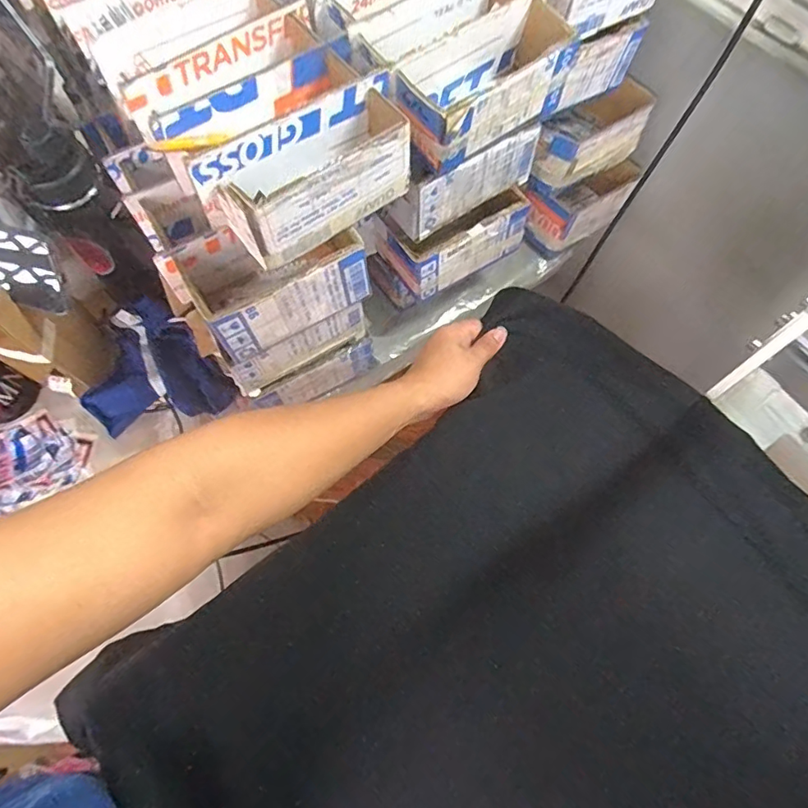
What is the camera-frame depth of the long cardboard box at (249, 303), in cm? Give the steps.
Edge pixels: (198, 312), (357, 232)
True span parallel to the image plane ≈ 17.2 cm
Span in the image = √((357 − 198)² + (312 − 232)²) = 178 px
Focal length ≈ 510 px
Distance = focal length × true span / span in the image = 510 × 17.2 / 178 = 49.3 cm
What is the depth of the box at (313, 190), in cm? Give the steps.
Edge pixels: (236, 236), (410, 127)
True span parallel to the image plane ≈ 17.4 cm
Span in the image = √((410 − 236)² + (236 − 127)²) = 205 px
Distance = focal length × true span / span in the image = 510 × 17.4 / 205 = 43.3 cm
